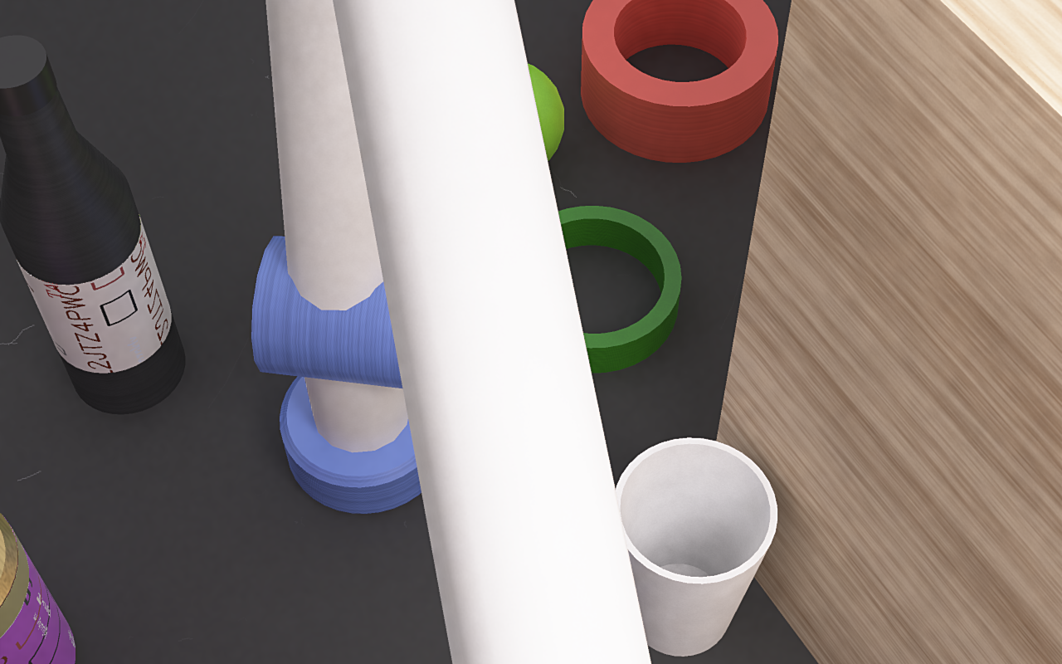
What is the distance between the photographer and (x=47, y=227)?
0.722 metres

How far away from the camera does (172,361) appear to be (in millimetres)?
839

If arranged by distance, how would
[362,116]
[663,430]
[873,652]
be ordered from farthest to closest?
[663,430] → [873,652] → [362,116]

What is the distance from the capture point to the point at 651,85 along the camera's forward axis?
90.7 centimetres

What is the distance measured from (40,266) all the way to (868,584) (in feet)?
1.292

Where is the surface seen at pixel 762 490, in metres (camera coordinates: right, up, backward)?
(0.101, -0.069, -0.705)

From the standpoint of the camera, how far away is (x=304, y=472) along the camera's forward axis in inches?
31.16

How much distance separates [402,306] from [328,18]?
23.8 cm

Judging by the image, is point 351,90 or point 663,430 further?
point 663,430

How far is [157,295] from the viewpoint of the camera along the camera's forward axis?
0.800 metres

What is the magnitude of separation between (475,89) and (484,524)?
10.9 cm

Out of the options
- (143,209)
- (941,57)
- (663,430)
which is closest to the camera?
(941,57)

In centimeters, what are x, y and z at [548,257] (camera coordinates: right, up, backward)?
(0.4, 1.9, -40.6)

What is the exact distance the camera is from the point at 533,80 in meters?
0.893

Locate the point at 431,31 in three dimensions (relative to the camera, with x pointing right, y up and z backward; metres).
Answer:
(-0.025, 0.076, -0.410)

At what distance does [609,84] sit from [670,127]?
0.042m

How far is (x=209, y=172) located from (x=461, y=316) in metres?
0.573

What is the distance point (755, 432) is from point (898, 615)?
0.330 ft

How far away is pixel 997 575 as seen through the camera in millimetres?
571

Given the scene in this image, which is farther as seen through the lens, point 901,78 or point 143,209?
point 143,209

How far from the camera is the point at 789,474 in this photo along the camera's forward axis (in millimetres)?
695

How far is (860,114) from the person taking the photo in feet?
1.693
